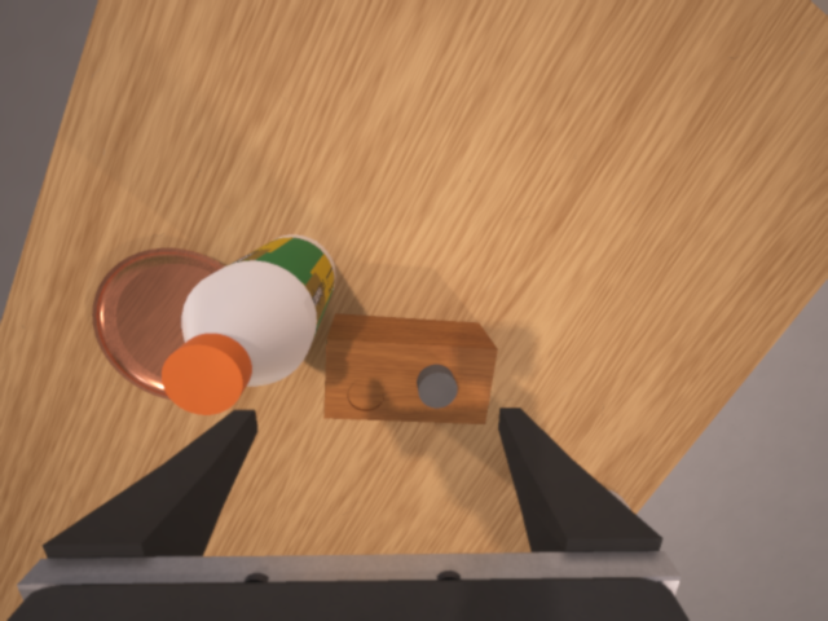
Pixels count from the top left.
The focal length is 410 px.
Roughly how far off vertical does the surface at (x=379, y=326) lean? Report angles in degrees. 0
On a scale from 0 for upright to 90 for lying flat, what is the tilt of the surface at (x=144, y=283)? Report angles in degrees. 90
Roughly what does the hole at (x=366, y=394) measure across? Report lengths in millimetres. 28
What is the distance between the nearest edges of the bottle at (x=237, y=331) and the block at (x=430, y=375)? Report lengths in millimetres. 13
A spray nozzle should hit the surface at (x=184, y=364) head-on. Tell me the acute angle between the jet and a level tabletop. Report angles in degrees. 90
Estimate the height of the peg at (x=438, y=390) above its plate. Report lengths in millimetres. 14
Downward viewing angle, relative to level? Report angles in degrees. 72
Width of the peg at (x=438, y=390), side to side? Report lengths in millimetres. 29
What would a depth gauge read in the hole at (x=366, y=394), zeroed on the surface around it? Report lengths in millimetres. 3
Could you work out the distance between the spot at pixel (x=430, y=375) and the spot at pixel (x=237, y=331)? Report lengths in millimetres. 151
